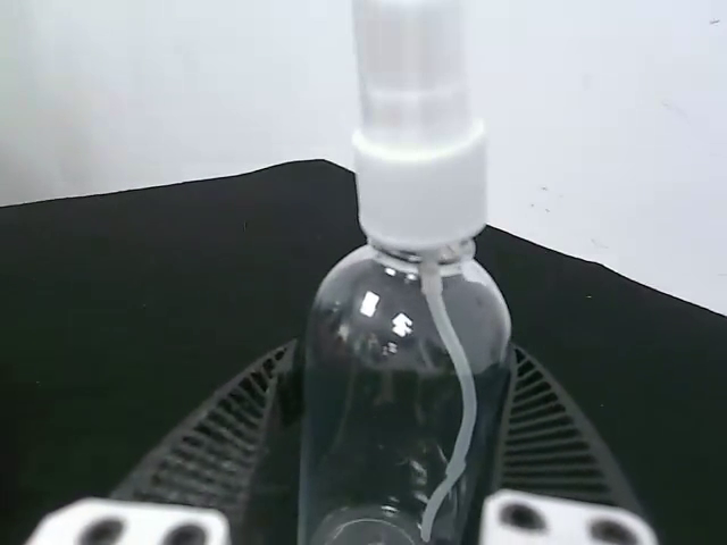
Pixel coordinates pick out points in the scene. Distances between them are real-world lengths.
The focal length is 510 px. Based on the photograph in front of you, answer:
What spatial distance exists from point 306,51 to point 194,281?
376 millimetres

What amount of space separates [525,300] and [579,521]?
0.245 metres

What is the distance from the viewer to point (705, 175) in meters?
0.336

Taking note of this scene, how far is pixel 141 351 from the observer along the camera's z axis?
228 millimetres

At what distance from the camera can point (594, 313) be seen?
0.984ft

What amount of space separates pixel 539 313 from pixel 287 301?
0.143m

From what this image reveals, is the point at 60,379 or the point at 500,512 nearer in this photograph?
the point at 500,512

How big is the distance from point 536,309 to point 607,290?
0.197 ft

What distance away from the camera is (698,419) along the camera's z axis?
226 mm

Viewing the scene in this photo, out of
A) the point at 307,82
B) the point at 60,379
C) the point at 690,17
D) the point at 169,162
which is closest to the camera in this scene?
the point at 60,379

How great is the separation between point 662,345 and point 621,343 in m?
0.022

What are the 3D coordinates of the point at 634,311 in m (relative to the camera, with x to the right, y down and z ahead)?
(0.164, 0.025, 0.305)

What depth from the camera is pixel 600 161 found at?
0.382 meters

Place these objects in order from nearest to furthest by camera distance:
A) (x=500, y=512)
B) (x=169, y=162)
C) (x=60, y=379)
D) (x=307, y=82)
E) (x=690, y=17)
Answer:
(x=500, y=512) → (x=60, y=379) → (x=690, y=17) → (x=307, y=82) → (x=169, y=162)

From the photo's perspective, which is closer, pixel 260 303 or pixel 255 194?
pixel 260 303

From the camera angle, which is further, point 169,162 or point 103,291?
point 169,162

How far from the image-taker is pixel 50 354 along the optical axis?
219mm

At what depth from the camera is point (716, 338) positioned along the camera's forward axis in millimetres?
282

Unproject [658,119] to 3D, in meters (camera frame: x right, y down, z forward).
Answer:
(0.202, -0.100, 0.347)

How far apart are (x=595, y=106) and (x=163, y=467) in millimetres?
381

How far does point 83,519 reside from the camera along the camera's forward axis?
7.4 cm

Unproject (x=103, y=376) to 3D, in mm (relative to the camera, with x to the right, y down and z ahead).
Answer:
(-103, 44, 212)

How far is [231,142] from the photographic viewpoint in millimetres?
743
